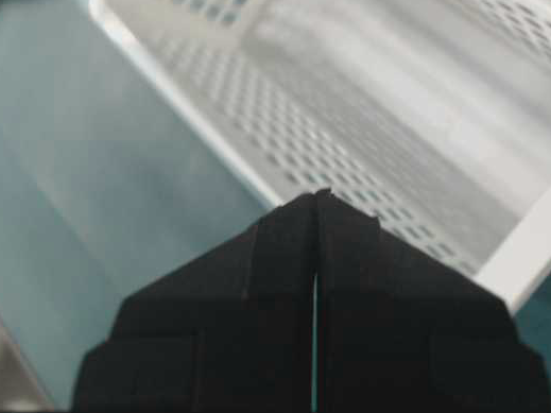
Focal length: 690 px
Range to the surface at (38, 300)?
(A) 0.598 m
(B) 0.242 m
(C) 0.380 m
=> (A) 0.598 m
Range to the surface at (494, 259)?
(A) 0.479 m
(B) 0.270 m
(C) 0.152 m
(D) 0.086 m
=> (B) 0.270 m
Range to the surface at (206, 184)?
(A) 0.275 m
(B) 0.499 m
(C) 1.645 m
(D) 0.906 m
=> (B) 0.499 m
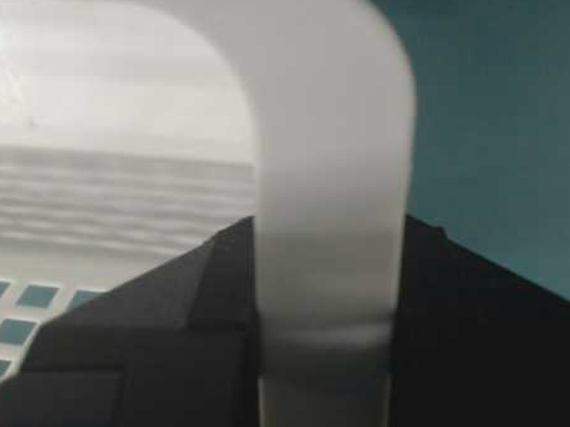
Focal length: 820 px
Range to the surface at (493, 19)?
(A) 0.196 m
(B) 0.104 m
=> (A) 0.196 m
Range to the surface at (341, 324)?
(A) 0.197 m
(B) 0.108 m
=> (B) 0.108 m
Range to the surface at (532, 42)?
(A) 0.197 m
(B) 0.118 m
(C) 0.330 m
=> (A) 0.197 m
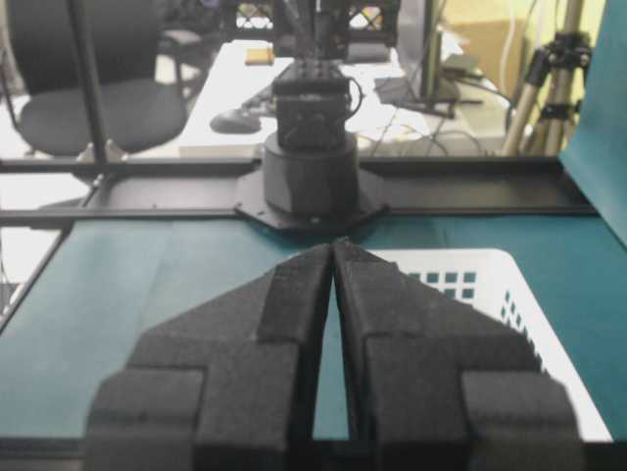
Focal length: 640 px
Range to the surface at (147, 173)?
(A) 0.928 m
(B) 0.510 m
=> (A) 0.928 m
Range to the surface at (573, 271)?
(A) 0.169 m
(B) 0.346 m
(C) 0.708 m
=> (C) 0.708 m
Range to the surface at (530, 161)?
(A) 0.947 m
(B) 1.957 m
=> (A) 0.947 m
